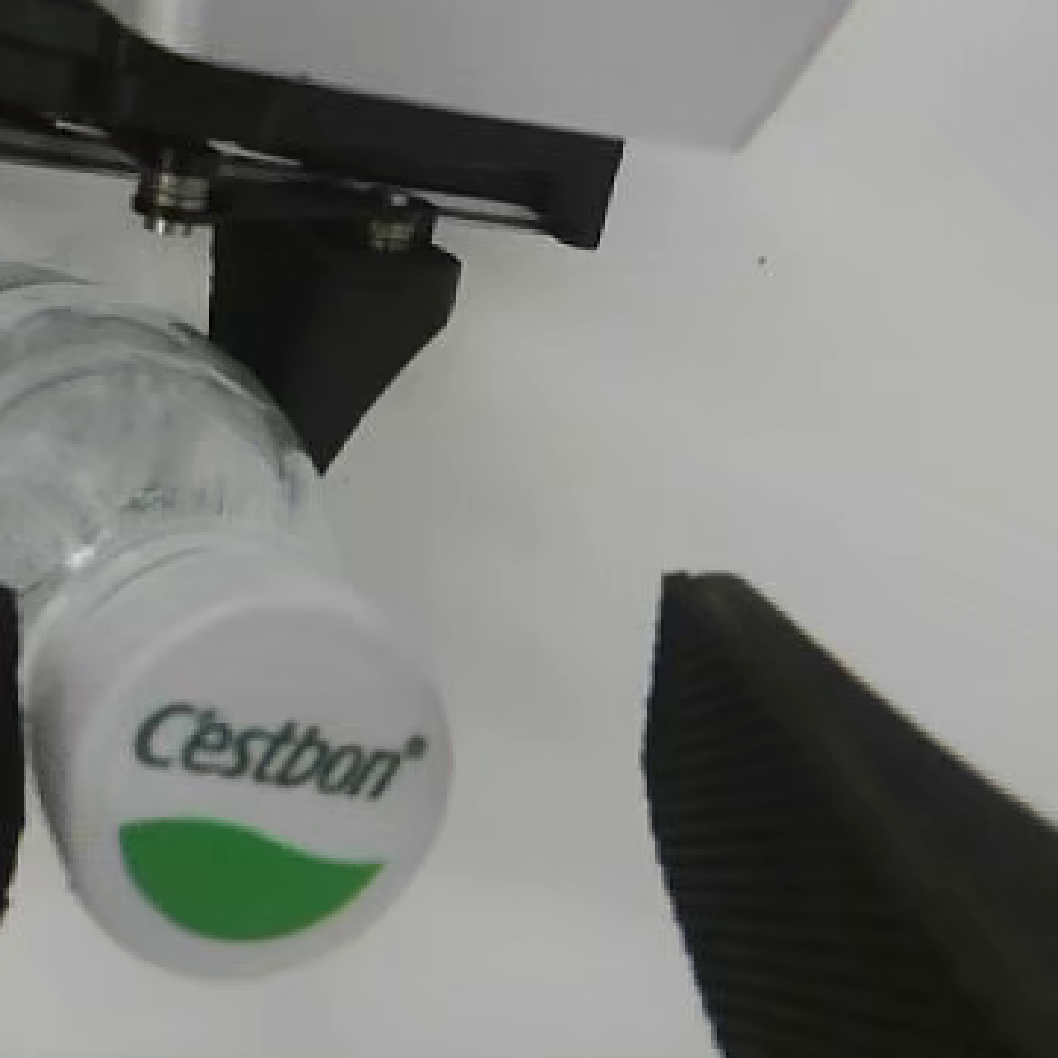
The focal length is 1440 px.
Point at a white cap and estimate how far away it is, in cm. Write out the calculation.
Location: (239, 736)
Edge pixels: (171, 543), (309, 956)
Size in pixels = √((309 − 171)² + (956 − 543)²) = 435 px
Physical size ≈ 4.2 cm
Distance from the camera = focal length × physical size / size in pixels = 1440 × 4.2 / 435 = 13.9 cm
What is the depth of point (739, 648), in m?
0.102
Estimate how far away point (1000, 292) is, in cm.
40.1
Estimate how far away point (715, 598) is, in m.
0.111
